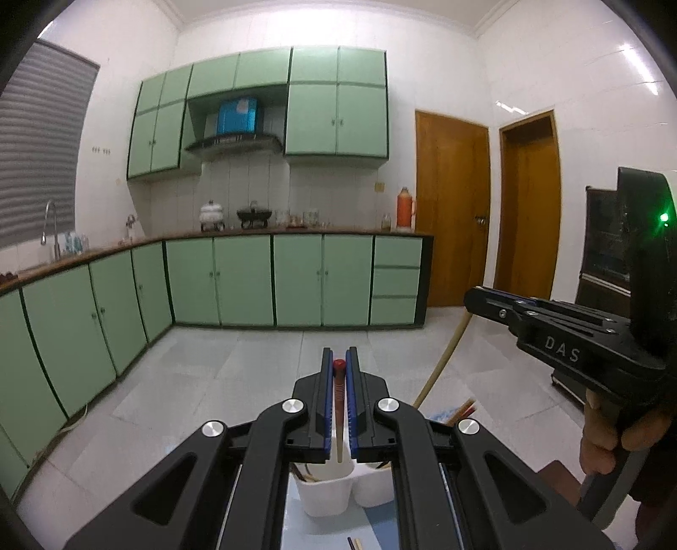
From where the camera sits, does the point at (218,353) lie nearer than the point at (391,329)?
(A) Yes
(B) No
(A)
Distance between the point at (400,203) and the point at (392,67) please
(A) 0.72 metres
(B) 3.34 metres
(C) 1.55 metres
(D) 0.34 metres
(C)
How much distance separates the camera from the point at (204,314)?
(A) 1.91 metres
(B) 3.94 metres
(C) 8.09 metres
(A)
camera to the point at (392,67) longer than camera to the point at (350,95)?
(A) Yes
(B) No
(A)
